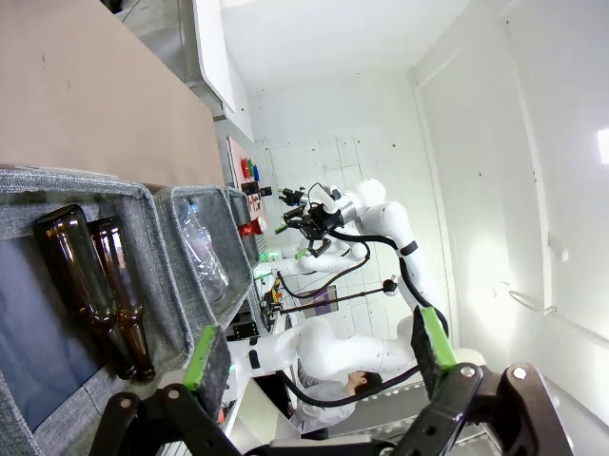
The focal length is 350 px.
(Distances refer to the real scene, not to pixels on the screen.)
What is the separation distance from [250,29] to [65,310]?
2.717 m

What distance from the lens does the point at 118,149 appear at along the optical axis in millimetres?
456

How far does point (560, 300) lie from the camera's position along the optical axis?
1847mm

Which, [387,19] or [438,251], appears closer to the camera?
[387,19]

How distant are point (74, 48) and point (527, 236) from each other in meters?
2.664

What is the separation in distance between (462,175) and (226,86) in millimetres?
2331

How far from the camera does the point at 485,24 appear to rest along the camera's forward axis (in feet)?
6.514

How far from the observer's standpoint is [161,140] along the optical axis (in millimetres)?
636

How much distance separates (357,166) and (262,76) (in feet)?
4.572

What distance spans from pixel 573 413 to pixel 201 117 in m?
2.759

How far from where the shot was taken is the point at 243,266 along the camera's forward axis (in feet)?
2.409

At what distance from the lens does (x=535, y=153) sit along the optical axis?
1901 millimetres

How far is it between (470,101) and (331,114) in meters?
1.567

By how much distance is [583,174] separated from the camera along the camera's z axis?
1498mm

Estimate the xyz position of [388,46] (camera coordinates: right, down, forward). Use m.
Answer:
(0.795, -1.767, 2.864)

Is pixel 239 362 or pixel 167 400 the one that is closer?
pixel 167 400

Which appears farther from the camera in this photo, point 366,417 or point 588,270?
point 366,417

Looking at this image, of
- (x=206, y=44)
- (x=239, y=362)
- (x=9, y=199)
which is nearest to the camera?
(x=9, y=199)

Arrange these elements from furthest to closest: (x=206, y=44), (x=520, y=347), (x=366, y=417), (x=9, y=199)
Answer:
(x=366, y=417), (x=520, y=347), (x=206, y=44), (x=9, y=199)

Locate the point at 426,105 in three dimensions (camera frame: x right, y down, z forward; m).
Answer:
(1.300, -1.354, 3.347)

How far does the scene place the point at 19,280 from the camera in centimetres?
22.1

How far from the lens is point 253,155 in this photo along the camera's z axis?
356.8cm

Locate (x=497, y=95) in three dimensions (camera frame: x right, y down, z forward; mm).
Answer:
(1436, -1027, 2153)
